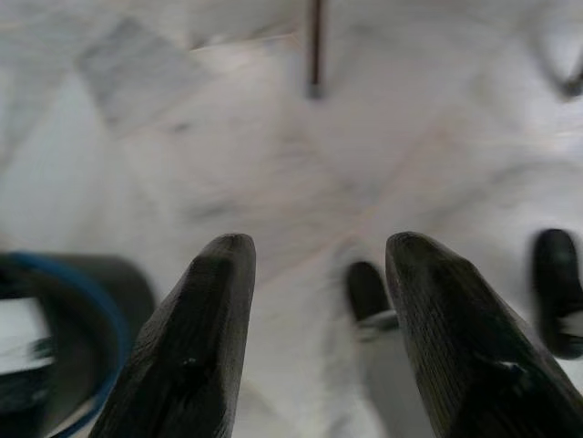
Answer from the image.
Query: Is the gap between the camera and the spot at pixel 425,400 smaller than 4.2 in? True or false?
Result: true
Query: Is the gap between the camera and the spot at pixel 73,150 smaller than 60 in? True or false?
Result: true
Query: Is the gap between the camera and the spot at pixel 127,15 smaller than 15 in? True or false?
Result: false
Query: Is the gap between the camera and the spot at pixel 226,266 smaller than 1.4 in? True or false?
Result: false
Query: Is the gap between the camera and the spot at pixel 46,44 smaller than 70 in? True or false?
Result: true
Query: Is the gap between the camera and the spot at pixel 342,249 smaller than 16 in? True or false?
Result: false
